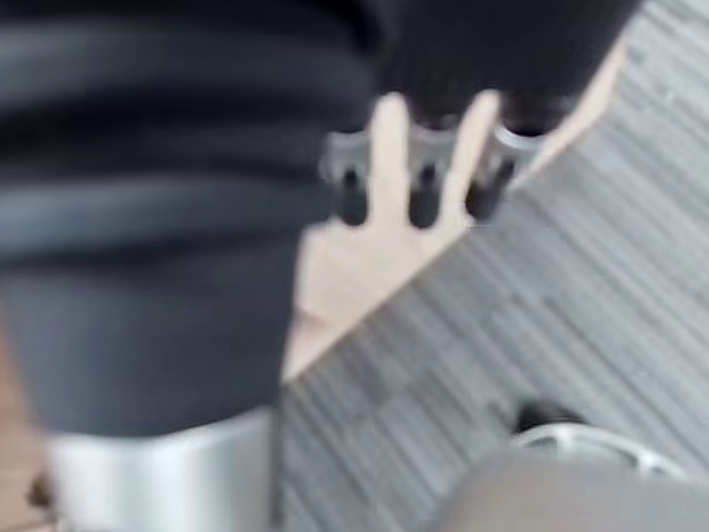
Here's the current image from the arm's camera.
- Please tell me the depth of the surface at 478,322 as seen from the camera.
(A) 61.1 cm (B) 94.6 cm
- (A) 61.1 cm
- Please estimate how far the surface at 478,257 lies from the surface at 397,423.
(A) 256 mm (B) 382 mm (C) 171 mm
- (A) 256 mm
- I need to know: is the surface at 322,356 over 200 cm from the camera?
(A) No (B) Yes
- (A) No
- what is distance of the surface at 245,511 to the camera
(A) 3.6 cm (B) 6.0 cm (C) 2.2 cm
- (B) 6.0 cm
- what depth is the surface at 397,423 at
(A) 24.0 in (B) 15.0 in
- (A) 24.0 in
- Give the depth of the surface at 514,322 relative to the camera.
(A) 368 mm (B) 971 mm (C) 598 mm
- (C) 598 mm
